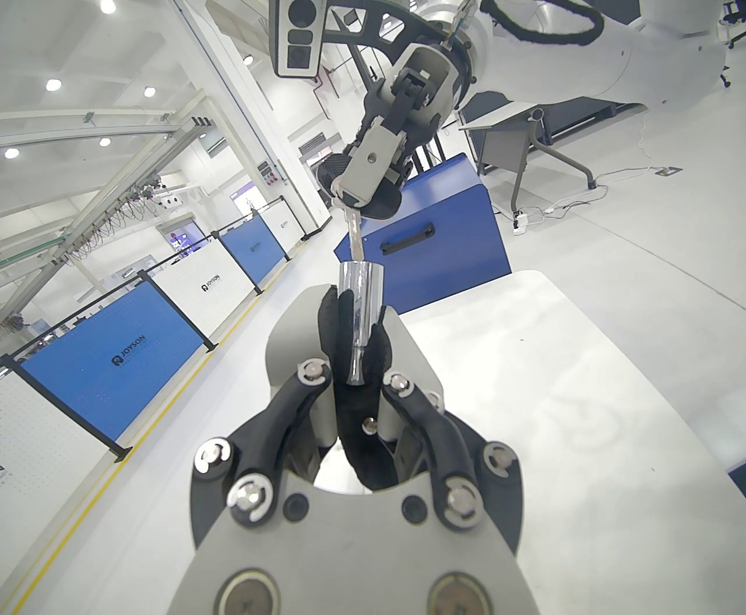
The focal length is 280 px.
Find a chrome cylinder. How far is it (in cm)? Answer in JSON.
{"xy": [358, 276], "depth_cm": 12.4}
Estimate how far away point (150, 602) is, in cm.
105.1
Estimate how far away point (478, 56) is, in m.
0.210
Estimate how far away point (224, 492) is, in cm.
6.2
